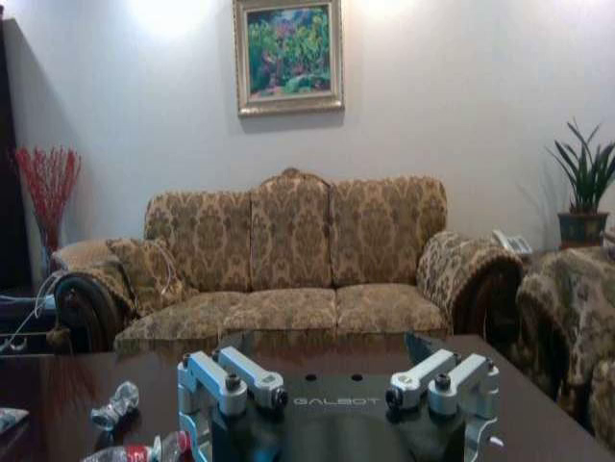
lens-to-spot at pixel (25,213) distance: 2.45 m
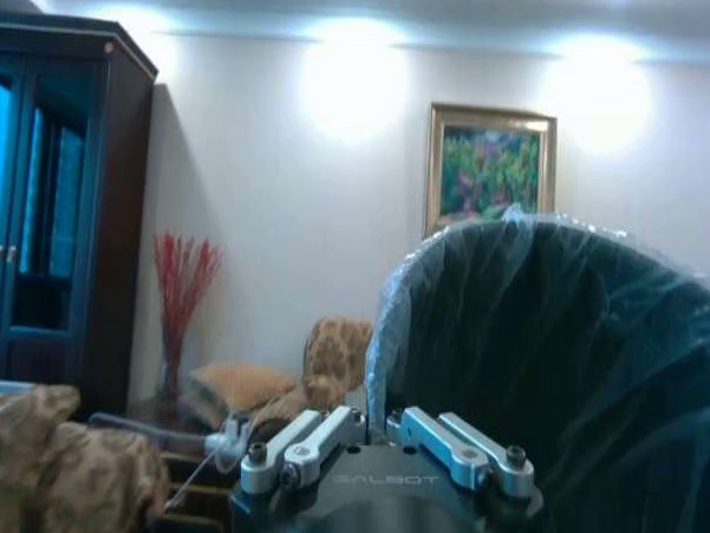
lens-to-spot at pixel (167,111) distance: 2.49 m
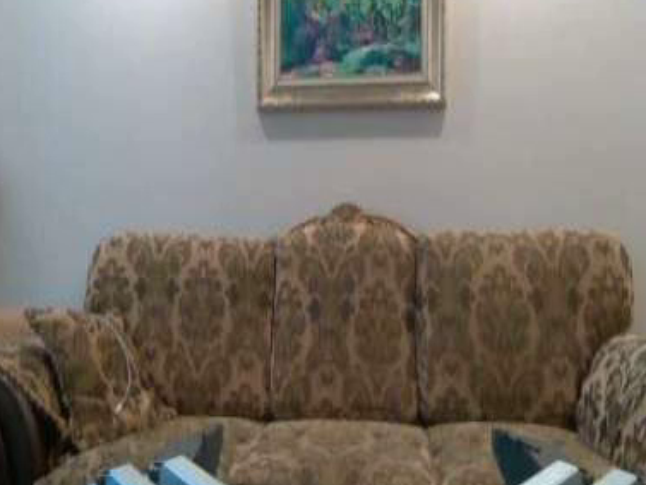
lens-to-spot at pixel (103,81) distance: 2.47 m
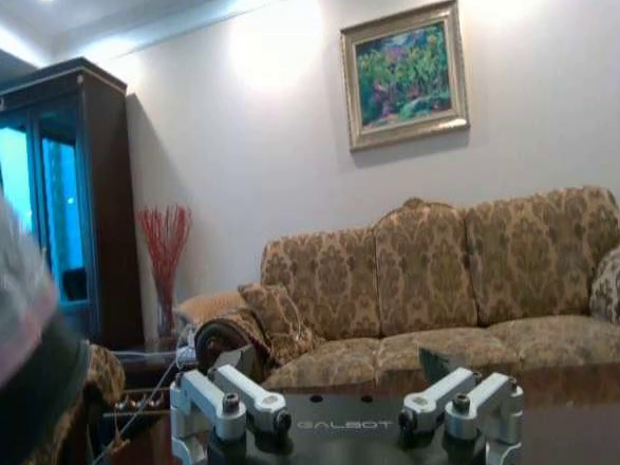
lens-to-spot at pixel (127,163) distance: 2.75 m
